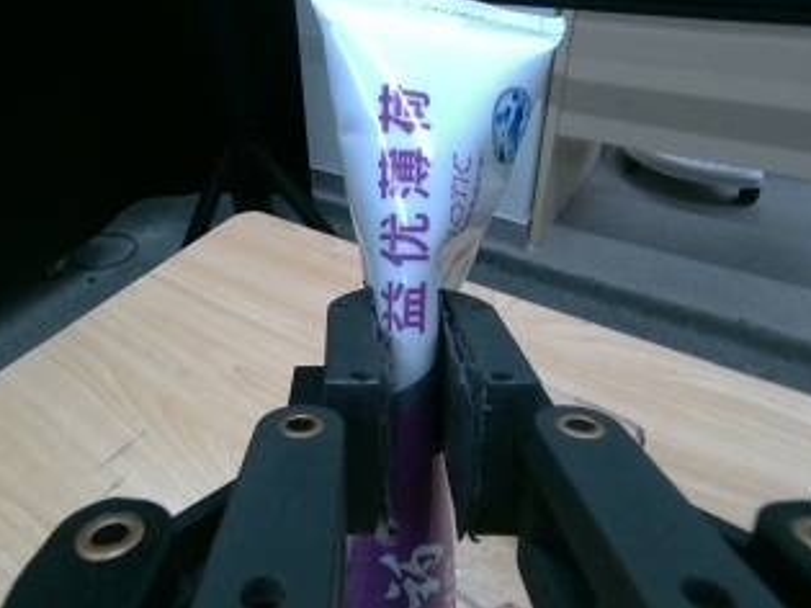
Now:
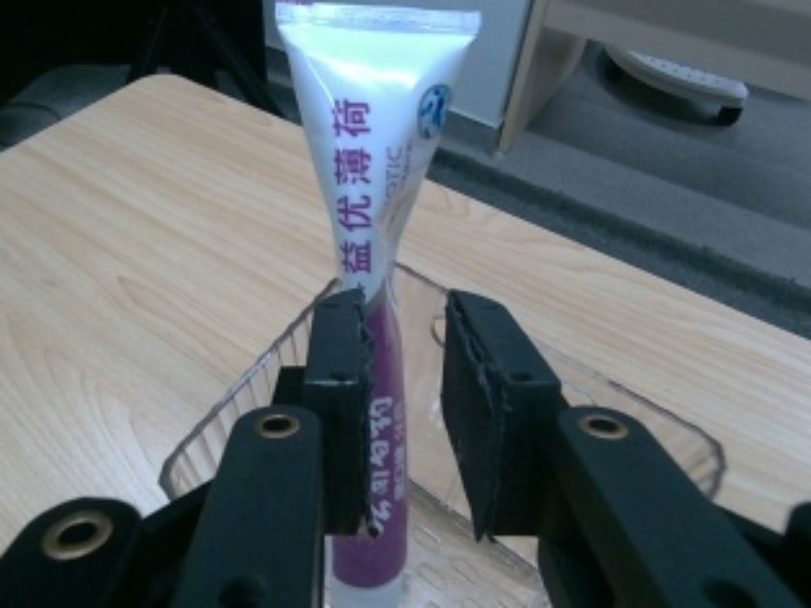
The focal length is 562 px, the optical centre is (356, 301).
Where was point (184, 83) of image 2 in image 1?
[265, 218]
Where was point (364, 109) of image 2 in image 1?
moved
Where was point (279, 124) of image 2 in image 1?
[341, 245]
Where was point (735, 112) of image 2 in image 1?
[754, 192]
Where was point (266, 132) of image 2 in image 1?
[333, 251]
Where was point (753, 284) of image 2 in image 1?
[794, 353]
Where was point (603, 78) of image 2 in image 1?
[623, 172]
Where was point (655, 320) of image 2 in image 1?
[648, 376]
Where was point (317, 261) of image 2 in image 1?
hidden
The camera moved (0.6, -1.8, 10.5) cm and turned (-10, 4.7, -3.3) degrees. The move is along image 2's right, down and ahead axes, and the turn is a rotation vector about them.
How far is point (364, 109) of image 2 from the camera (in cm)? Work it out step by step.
Match in image 1: it moved, so can't triangulate
Estimated depth ≈ 8.5 cm
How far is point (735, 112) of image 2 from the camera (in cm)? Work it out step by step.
Match in image 1: (754, 192)
Lens distortion: small
Corrected for the turn = (754, 192) rotated by (10, -4.7, 3.3) degrees = (713, 117)
Disparity in x = 713 − 735 = -22 px
Pixels from centre = 713 − 356 = 357 px
Depth = (focal length × move right − pixels from centre × move ahead) / disparity = (562 × 0.6 − 357 × 10.5) / (-22) = (337.2 − 3748.5) / (-22) = -3411.3 / (-22) = 155.1 cm
